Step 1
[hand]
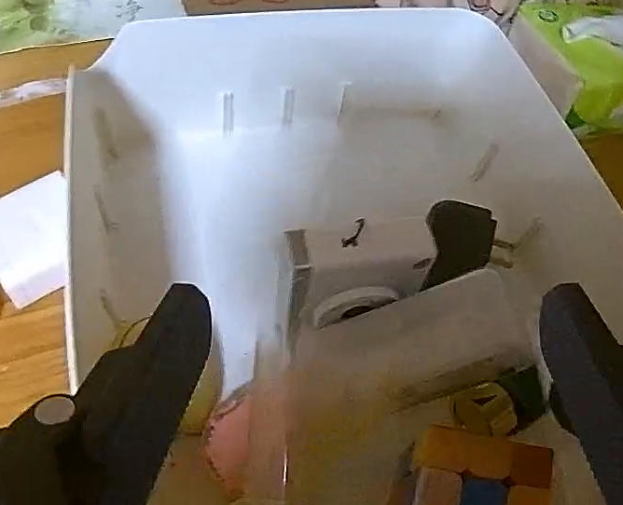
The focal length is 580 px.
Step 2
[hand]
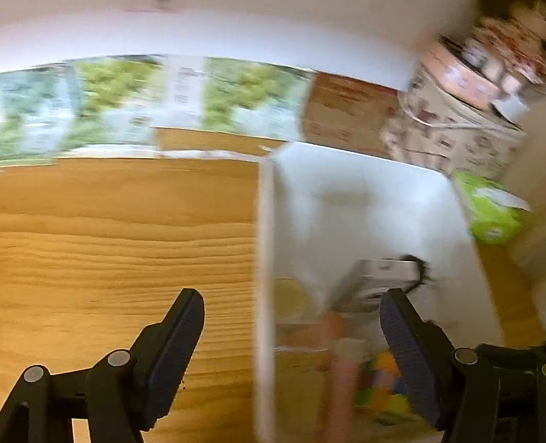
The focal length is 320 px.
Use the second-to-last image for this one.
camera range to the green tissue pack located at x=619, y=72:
13.7 inches
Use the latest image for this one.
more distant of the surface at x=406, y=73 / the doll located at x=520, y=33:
the surface at x=406, y=73
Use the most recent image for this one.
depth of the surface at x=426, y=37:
15.0 inches
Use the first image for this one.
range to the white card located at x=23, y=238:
10.3 inches
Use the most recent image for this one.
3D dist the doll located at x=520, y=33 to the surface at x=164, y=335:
20.7 inches
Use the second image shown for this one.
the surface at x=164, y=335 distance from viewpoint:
3.4 inches
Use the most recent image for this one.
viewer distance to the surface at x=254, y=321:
12.0 inches
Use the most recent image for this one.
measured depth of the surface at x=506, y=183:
17.5 inches
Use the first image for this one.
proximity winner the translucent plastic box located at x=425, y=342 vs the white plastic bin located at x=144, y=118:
the translucent plastic box
